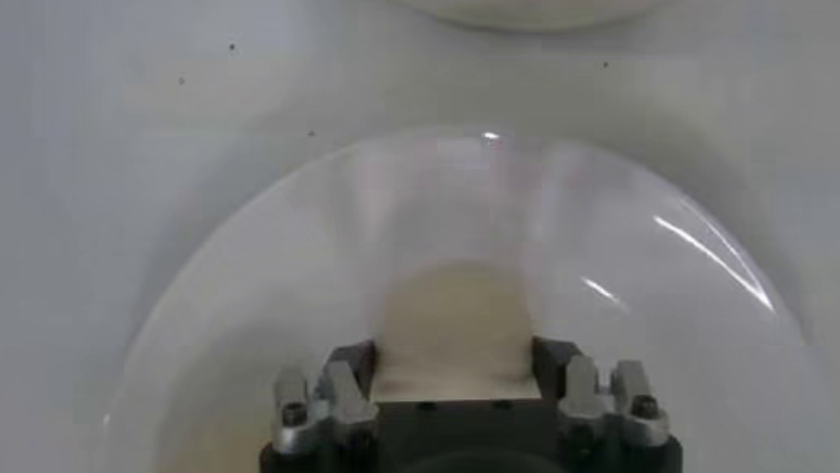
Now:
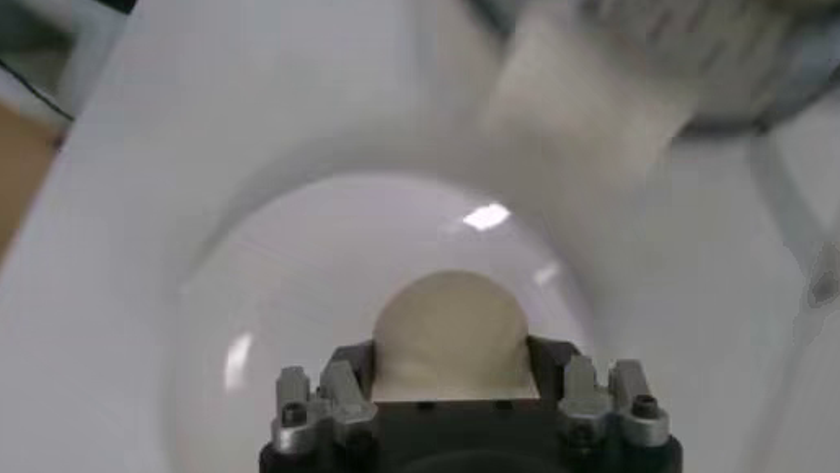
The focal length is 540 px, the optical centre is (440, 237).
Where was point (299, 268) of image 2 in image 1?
[267, 350]
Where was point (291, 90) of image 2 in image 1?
[160, 103]
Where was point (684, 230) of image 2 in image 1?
[807, 57]
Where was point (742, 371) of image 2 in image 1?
out of view
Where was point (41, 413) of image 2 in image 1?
out of view
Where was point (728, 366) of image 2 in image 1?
out of view
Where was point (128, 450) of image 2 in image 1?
out of view
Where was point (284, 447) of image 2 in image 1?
on the gripper
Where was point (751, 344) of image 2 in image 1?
out of view
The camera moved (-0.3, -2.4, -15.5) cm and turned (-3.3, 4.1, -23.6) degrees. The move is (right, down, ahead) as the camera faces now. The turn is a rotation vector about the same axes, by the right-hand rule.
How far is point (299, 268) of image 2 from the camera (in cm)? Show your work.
In image 1: (267, 350)
Lens distortion: small
Corrected for the turn = (267, 350) rotated by (3.3, -4.1, 23.6) degrees = (200, 233)
Disparity in x = 200 - 299 = -99 px
Pixels from centre = 200 - 440 = -240 px
Depth = (focal length * move right - pixels from centre * move ahead) / disparity = (540 * (-0.3) - (-240) * (-15.5)) / (-99) = (-162 - 3720) / (-99) = -3882 / (-99) = 39.2 cm
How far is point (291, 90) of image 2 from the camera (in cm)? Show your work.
In image 1: (160, 103)
Lens distortion: small
Corrected for the turn = (160, 103) rotated by (3.3, -4.1, 23.6) degrees = (193, -51)
Disparity in y = -51 - 90 = -141 px
Pixels from centre = -51 - 237 = -288 px
Depth = (focal length * move down - pixels from centre * move ahead) / disparity = (540 * (-2.4) - (-288) * (-15.5)) / (-141) = (-1296 - 4464) / (-141) = -5760 / (-141) = 40.9 cm
